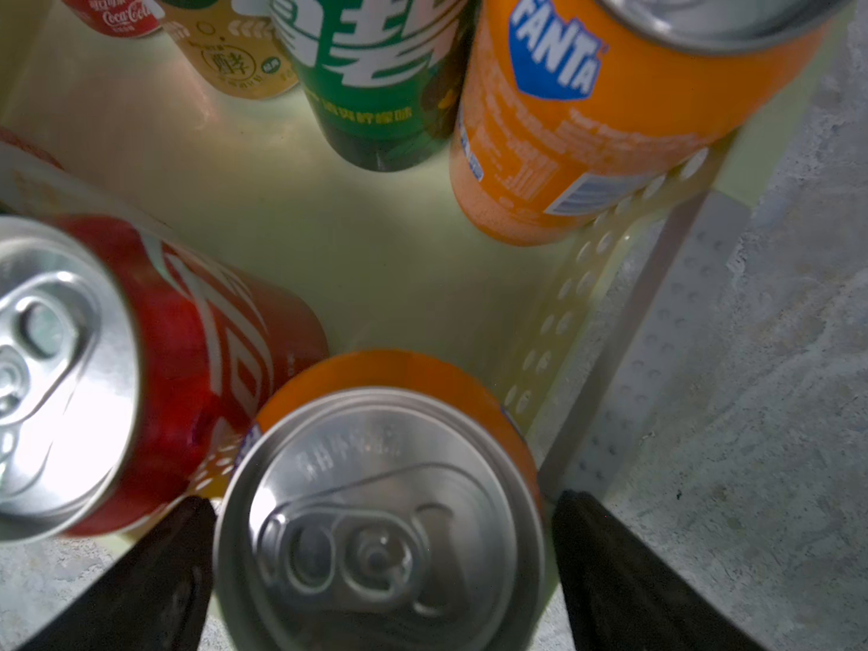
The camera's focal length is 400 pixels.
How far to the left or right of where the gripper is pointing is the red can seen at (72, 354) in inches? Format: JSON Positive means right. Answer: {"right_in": -2}
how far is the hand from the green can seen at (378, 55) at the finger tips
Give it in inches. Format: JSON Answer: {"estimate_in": 5}
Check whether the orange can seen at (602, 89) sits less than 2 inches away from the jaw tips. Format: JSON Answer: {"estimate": false}
